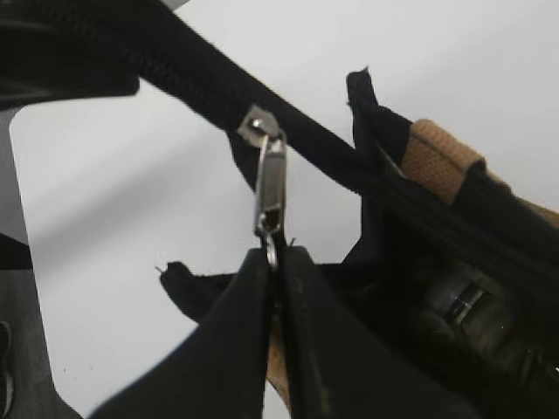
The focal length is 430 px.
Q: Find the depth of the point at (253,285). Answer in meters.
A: approx. 0.095 meters
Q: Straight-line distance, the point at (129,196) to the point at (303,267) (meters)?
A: approx. 0.376 meters
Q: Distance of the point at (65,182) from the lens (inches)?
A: approx. 19.2 inches
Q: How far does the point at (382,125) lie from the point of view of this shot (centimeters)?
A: approx. 16.9 centimeters
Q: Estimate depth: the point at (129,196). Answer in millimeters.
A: approx. 442 millimeters
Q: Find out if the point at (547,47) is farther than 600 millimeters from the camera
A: no
